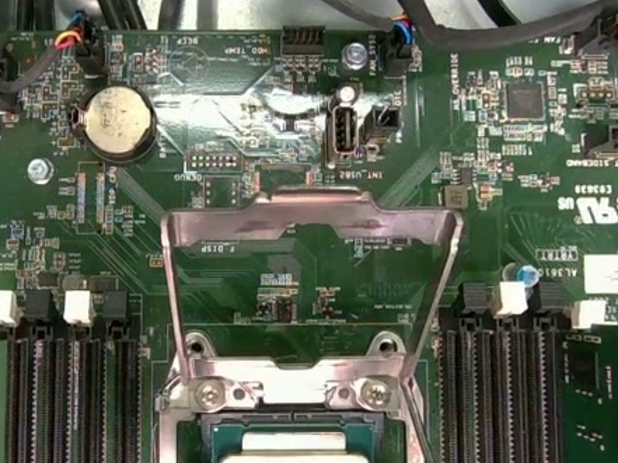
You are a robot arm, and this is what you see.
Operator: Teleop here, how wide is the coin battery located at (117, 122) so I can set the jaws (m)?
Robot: 0.023
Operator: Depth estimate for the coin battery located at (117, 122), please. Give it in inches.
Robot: 6.3
